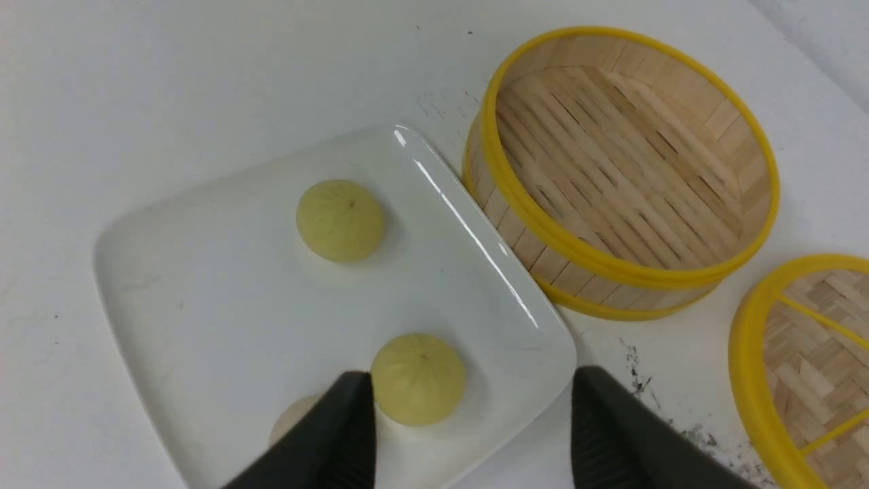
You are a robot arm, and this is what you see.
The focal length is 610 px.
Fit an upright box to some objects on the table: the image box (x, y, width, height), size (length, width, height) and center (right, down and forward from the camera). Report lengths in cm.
- round bamboo steamer basket: [462, 27, 317, 294]; [22.2, 21.5, 6.4]; [13.5, -5.7, 46.2] cm

